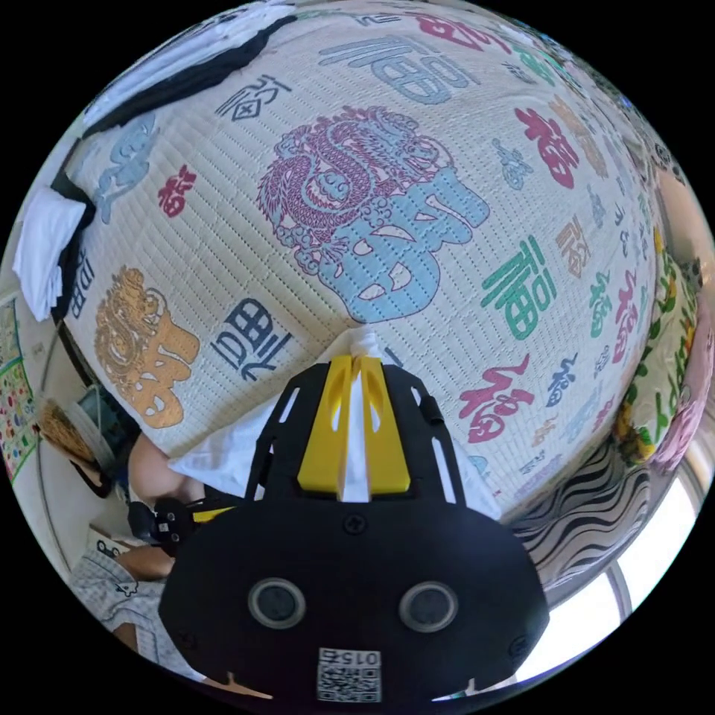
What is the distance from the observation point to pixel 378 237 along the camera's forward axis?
0.402 feet

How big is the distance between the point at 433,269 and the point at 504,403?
157 mm

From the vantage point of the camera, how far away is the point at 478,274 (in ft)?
0.450

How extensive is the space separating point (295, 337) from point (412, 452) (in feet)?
0.366

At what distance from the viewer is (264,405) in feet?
0.525

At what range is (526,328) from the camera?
15.8 centimetres

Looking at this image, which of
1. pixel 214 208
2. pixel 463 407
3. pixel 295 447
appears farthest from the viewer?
pixel 463 407

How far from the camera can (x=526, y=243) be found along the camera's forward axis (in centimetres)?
12.9

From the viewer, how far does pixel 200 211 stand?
0.329 ft

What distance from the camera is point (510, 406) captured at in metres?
0.191

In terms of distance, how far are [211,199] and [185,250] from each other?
42 mm

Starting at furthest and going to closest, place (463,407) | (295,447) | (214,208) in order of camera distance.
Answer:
(463,407) > (214,208) > (295,447)

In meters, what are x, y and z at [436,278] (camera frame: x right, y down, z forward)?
(0.054, -0.060, 0.136)

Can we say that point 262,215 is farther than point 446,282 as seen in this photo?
No

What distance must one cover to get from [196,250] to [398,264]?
14.7 centimetres

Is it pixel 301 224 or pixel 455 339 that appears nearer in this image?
pixel 301 224

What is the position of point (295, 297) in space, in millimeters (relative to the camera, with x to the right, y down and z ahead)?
(-44, -44, 133)

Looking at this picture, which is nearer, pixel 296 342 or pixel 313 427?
pixel 313 427

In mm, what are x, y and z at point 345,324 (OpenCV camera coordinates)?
(-10, -27, 143)

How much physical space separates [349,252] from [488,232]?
0.110 m

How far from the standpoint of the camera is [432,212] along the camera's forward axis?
4.64 inches

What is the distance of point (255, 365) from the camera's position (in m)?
0.149

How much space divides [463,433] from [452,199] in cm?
21.3
